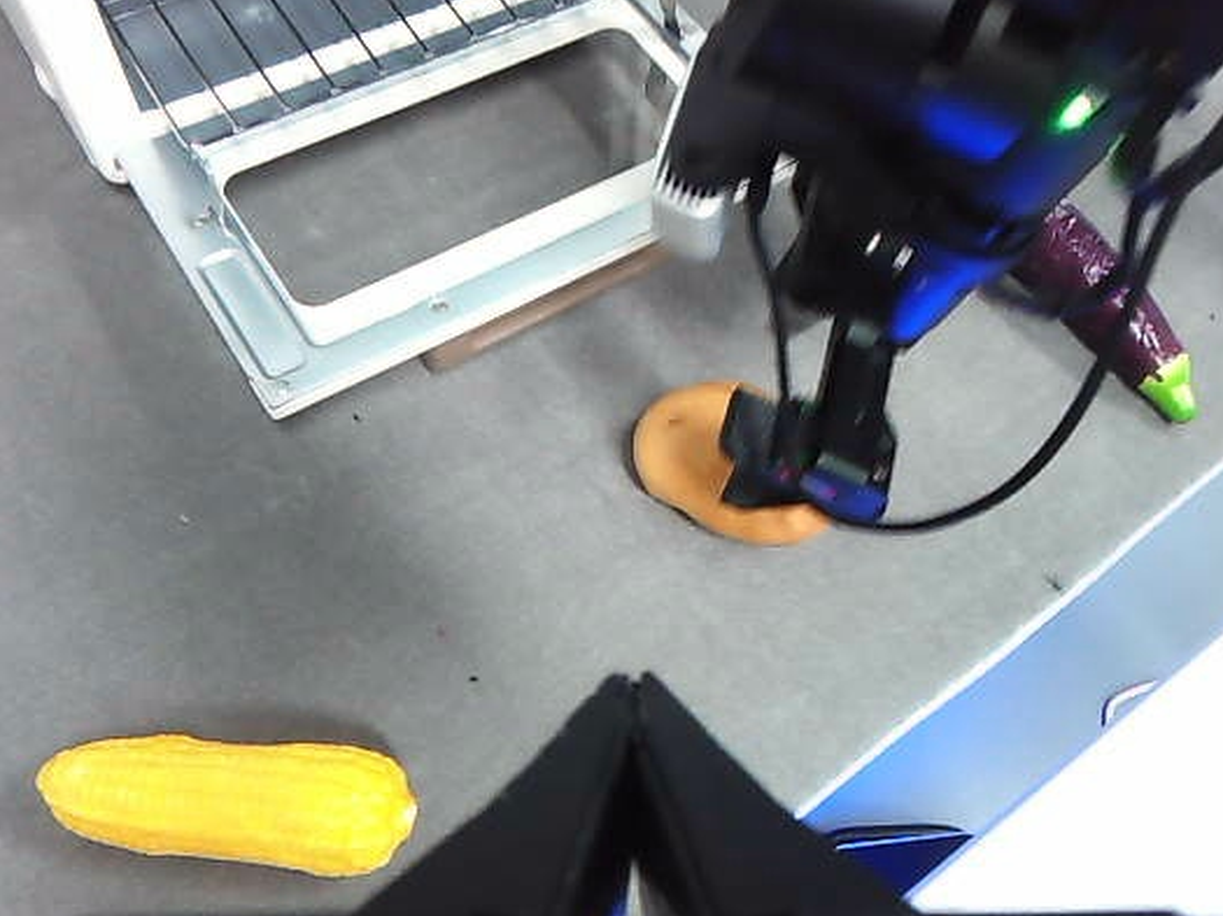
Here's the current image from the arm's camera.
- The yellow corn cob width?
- Looks like 42 millimeters.
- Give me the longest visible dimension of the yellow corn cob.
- 136 millimeters, roughly.
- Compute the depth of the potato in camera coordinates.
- 466 millimeters.
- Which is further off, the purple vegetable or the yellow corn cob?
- My answer is the purple vegetable.
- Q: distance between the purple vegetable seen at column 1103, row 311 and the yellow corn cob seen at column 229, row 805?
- Around 460 millimeters.
